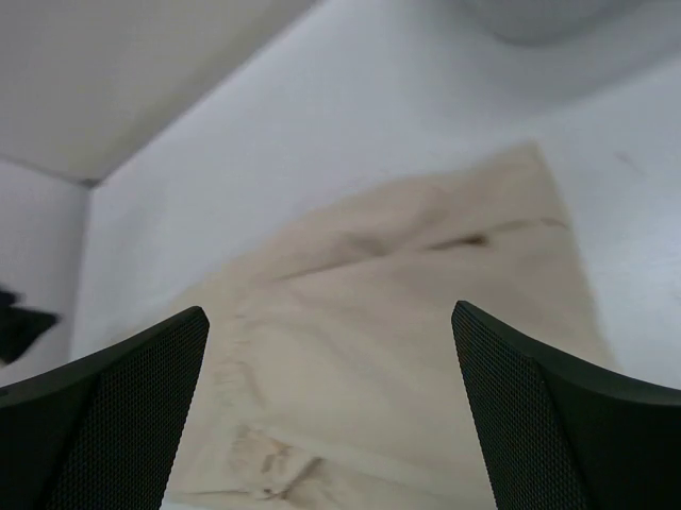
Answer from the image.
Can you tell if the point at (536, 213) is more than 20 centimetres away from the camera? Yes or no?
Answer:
Yes
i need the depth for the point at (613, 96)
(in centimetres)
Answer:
About 29.2 centimetres
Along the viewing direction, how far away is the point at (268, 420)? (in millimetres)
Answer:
About 368 millimetres
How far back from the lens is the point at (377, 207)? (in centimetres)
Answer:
About 39.1 centimetres
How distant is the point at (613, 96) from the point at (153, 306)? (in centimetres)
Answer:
About 59.9 centimetres
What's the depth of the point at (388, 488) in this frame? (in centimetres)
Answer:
About 28.3 centimetres
